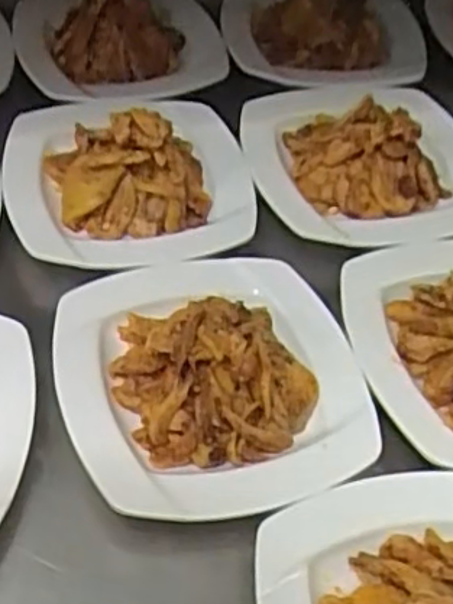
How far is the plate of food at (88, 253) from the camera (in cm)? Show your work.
Edge pixels: (2, 183), (254, 185)
Physical span ≈ 18.9 cm
Apparent span = √((254 - 2)² + (185 - 183)²) = 252 px
Focal length ≈ 810 px
Distance from the camera = focal length · physical span / apparent span = 810 · 18.9 / 252 = 60.7 cm
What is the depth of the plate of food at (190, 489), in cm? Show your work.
Edge pixels: (55, 393), (371, 395)
Physical span ≈ 21.5 cm
Apparent span = √((371 - 55)² + (395 - 393)²) = 316 px
Distance from the camera = focal length · physical span / apparent span = 810 · 21.5 / 316 = 55.1 cm
